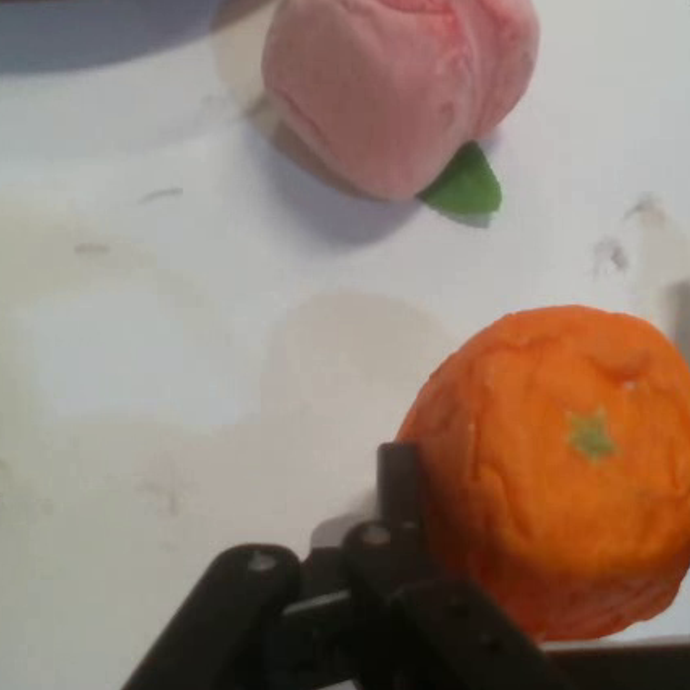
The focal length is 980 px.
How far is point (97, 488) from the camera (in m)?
0.236
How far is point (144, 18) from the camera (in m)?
0.297
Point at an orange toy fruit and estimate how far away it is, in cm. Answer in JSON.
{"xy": [561, 433], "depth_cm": 15.3}
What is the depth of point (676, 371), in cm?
16.4
